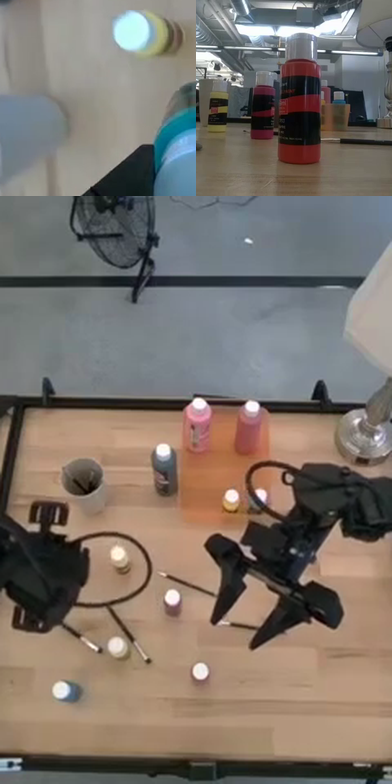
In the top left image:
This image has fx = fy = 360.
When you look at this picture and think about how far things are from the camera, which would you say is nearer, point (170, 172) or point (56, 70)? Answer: point (170, 172)
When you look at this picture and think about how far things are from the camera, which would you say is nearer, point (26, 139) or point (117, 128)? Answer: point (26, 139)
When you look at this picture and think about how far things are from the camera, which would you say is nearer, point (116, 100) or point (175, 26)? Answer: point (175, 26)
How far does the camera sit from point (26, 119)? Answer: 32.0 centimetres
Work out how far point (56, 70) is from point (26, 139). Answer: 10.4 centimetres
